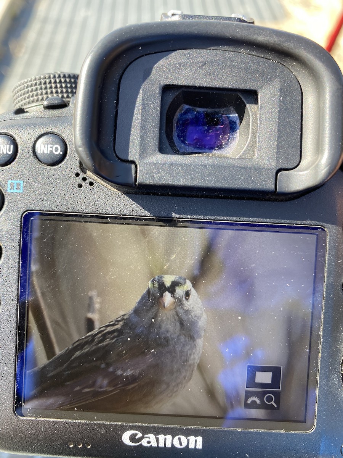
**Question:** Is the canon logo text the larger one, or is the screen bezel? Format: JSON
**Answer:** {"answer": "screen bezel"}

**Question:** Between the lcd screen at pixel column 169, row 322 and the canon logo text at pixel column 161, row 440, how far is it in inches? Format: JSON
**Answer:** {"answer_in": 1.1}

